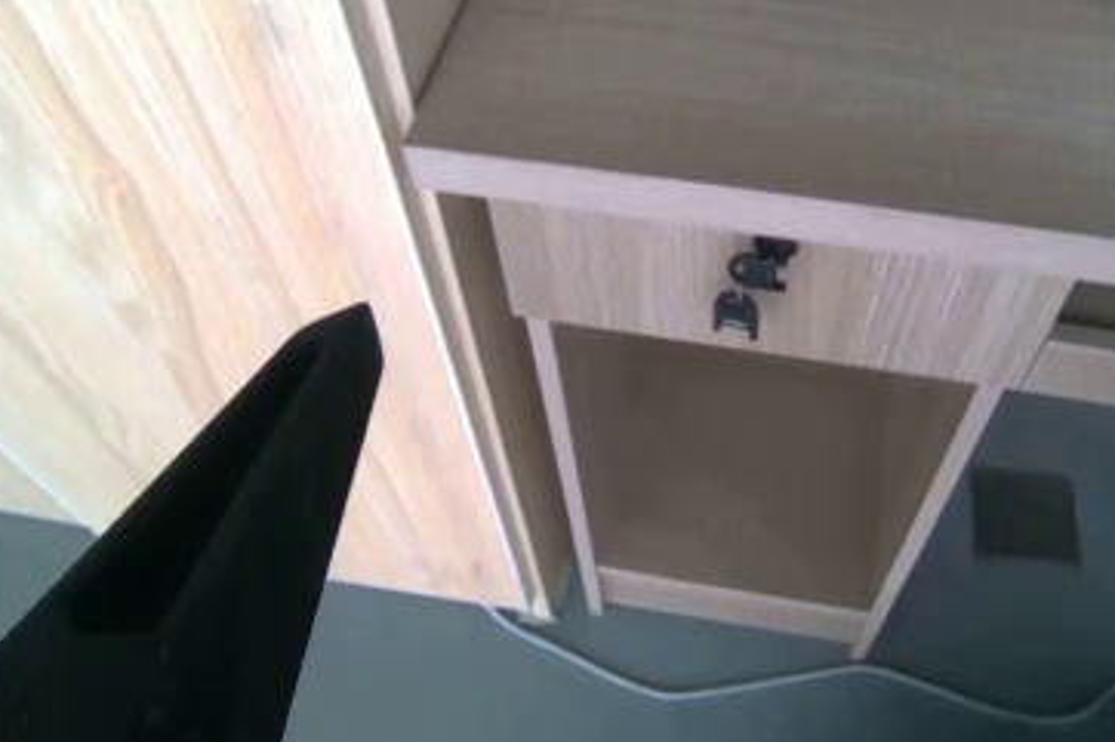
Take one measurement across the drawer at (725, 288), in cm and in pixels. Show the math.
True span ≈ 27.3 cm
Opposite edges: (502, 258), (1015, 328)
Apparent span = √((1015 − 502)² + (328 − 258)²) = 518 px
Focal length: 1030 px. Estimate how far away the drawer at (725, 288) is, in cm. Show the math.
Depth = focal length × true span / apparent span = 1030 × 27.3 / 518 = 54.3 cm
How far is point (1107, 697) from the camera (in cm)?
104.8
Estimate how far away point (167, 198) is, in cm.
54.2
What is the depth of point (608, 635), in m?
1.081
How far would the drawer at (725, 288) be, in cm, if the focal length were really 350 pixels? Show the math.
Depth = focal length × true span / apparent span = 350 × 27.3 / 518 = 18.4 cm
